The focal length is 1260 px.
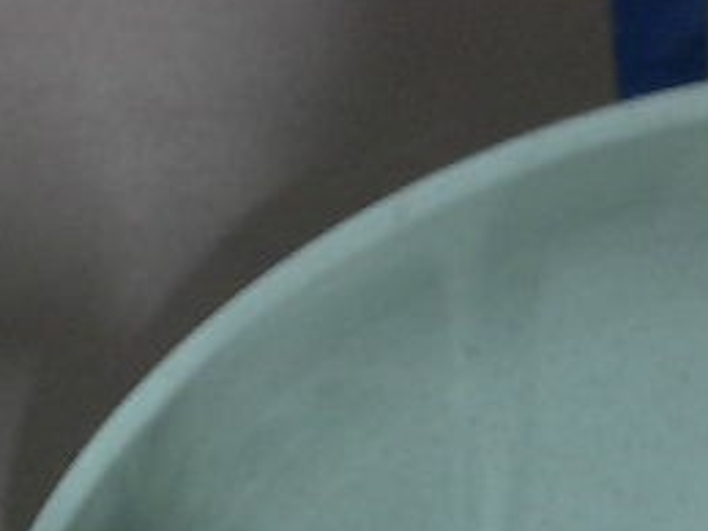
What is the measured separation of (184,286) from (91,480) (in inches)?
1.19

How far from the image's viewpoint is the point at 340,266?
12.3 cm

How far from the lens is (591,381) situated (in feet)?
0.495

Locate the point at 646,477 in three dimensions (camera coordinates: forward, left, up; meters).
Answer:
(0.155, -0.035, -0.026)

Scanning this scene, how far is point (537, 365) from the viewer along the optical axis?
15.0 cm

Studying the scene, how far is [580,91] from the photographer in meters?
0.144

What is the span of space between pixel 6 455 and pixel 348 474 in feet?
0.143

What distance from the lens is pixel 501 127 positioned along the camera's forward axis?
14.5cm

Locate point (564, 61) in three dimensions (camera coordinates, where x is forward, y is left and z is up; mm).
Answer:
(143, -23, 22)

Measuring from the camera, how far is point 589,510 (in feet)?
0.513

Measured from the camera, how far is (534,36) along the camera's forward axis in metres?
0.142

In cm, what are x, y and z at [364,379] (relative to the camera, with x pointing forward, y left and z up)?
(14.6, -0.1, -1.3)

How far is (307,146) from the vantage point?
14.5 cm

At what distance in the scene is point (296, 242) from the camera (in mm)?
149

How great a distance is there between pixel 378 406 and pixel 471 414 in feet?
0.037

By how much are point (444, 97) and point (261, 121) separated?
2.1 cm

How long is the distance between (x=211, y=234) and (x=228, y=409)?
22mm
